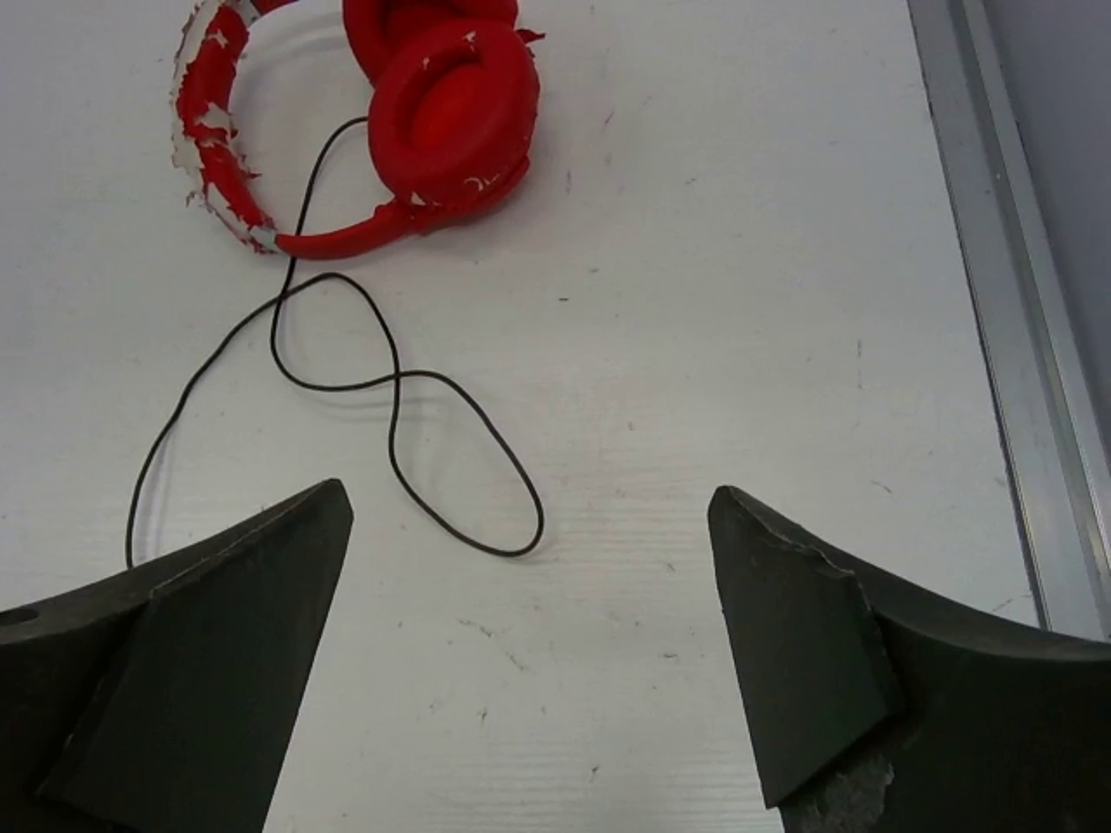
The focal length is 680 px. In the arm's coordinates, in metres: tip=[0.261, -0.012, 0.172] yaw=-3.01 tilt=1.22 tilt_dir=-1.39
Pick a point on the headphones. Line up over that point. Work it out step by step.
Headphones: pixel (448, 65)
Going straight down, the gripper lands at: (589, 581)
Error right in the picture ≈ -0.060 m
Error up in the picture ≈ 0.236 m
Picture right, in the arm's axes = (cos(yaw), sin(yaw)) = (cos(-3.01), sin(-3.01)) = (-0.991, -0.131)
Picture up, in the arm's axes = (-sin(yaw), cos(yaw)) = (0.131, -0.991)
Move = error right * picture right + error up * picture up = -0.060 * (-0.991, -0.131) + 0.236 * (0.131, -0.991) = (0.090, -0.226) m
New position = tip + move = (0.261, -0.012) + (0.090, -0.226) = (0.351, -0.238) m
Distance to move = sqrt(0.090^2 + (-0.226)^2) = 0.243 m
Lined up to begin with (within 0.02 m)? 0.243 >= 0.02, so no
